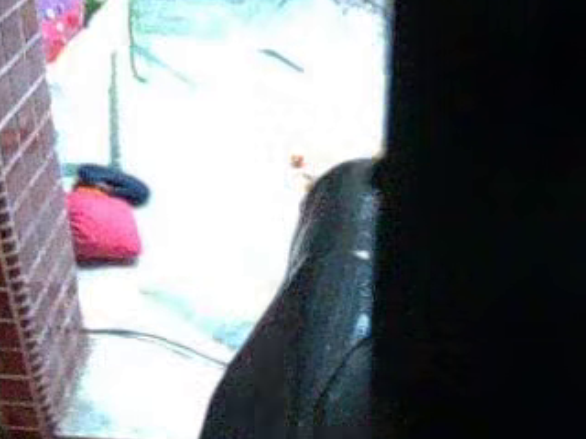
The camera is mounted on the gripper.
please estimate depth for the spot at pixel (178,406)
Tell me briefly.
Maybe 43.3 inches.
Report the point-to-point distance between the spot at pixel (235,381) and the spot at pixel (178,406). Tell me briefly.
Straight line: 42.0 inches.
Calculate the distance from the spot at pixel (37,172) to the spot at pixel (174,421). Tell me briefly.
My estimate is 15.7 inches.
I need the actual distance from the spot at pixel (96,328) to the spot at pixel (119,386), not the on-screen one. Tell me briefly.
Roughly 5.0 inches.
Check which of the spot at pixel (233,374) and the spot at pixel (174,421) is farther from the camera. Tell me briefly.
The spot at pixel (174,421) is the farther one.
